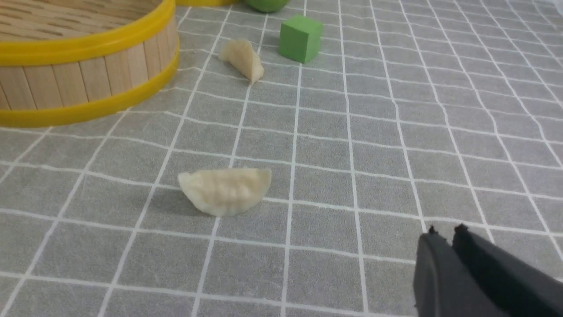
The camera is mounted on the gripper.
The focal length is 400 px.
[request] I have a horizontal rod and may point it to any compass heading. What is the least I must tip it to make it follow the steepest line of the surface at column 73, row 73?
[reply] 89°
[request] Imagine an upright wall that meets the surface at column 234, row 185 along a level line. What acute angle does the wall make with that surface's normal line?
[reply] 37°
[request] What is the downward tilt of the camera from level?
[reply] 42°
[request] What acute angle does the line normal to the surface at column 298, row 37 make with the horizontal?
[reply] 3°
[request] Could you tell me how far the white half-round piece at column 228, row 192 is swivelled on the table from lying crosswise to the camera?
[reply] 15°
